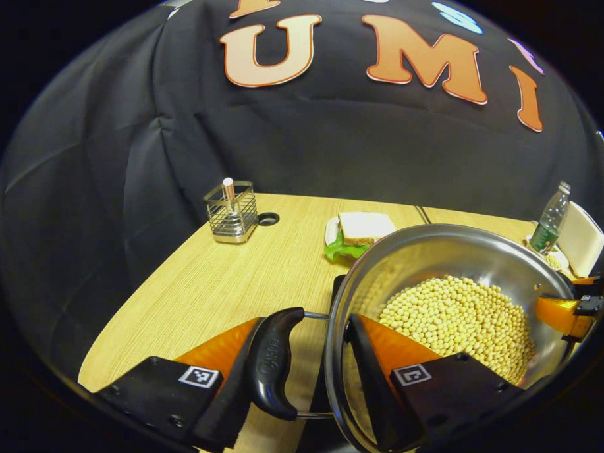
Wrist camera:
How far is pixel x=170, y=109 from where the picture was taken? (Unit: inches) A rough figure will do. Approximately 19 in.
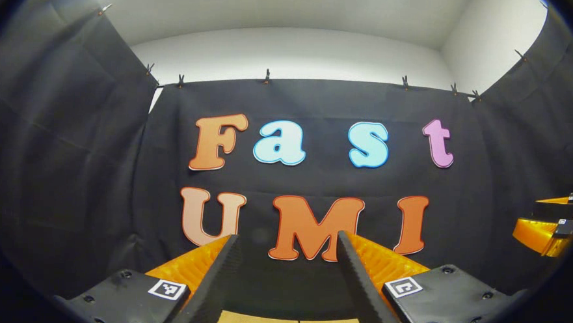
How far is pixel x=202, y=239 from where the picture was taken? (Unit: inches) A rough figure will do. Approximately 31 in.
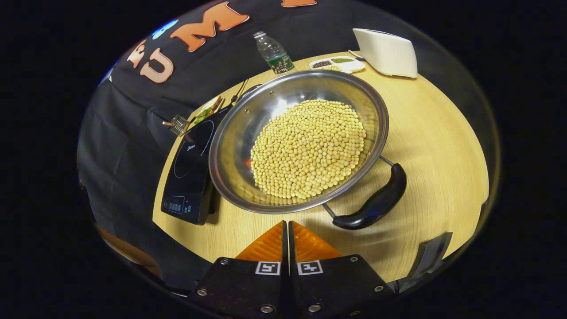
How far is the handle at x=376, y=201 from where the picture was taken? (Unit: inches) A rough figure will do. Approximately 5 in.
